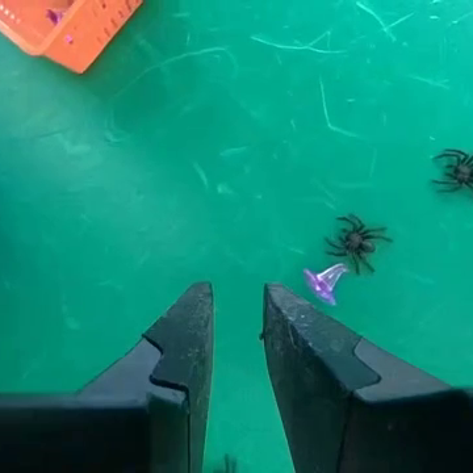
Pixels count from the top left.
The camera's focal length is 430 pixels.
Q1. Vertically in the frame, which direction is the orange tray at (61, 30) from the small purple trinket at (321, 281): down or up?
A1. up

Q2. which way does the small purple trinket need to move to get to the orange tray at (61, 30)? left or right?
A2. left

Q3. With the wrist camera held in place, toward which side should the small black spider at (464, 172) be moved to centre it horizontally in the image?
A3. left

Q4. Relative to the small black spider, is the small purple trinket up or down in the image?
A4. down

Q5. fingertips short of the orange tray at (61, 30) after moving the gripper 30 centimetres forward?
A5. no

